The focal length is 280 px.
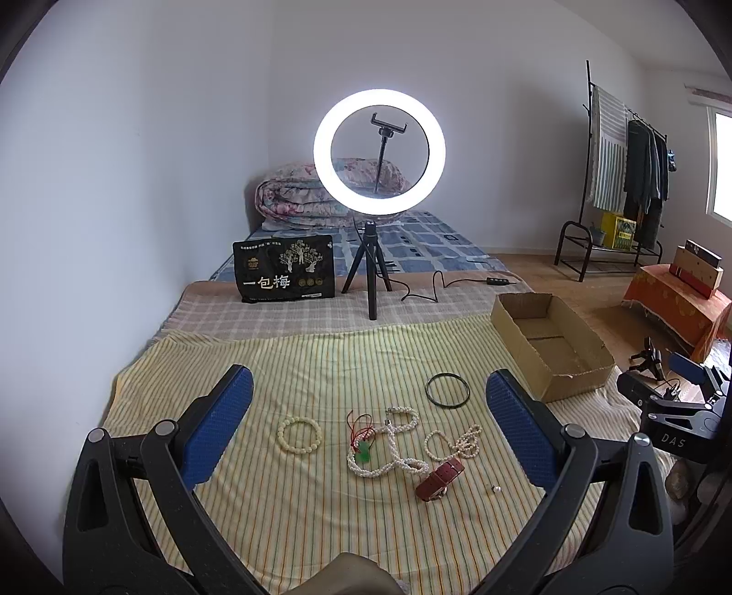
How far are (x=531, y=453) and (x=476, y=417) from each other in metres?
0.333

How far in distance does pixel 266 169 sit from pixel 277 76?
2.092ft

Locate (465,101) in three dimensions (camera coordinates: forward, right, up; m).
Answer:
(1.504, 0.652, 1.250)

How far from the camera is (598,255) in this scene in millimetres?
1912

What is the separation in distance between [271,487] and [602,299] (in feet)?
6.526

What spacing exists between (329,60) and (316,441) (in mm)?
1917

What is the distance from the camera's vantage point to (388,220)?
1.359 metres

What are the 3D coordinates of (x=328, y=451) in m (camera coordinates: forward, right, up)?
(0.308, -0.048, -0.203)

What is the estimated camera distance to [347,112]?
45.0cm

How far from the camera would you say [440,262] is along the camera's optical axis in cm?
93.6

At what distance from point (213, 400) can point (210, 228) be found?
0.909m

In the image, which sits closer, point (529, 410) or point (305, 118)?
point (529, 410)

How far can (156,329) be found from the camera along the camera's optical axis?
1.640ft

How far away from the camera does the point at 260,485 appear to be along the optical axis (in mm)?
252

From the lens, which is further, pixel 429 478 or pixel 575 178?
pixel 575 178

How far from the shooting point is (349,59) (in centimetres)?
133.5

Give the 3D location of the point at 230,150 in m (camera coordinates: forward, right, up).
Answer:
(0.936, -0.549, 0.552)

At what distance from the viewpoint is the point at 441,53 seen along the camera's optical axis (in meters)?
1.335

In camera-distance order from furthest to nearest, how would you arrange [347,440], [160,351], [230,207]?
[230,207] > [160,351] > [347,440]

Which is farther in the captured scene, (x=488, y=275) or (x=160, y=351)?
(x=488, y=275)

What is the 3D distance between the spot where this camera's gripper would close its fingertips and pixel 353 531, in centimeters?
23.2

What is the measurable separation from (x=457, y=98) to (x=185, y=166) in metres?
1.689

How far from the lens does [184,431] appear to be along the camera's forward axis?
6.2 centimetres

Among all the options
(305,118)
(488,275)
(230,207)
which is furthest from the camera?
(305,118)

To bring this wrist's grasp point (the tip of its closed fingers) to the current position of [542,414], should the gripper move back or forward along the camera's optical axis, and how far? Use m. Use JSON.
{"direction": "back", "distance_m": 0.061}

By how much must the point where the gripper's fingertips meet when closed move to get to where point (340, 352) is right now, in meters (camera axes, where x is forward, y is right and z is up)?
(0.357, -0.047, -0.077)

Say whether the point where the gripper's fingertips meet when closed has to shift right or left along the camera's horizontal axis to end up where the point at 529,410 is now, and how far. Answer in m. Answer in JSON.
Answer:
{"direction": "right", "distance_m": 0.052}
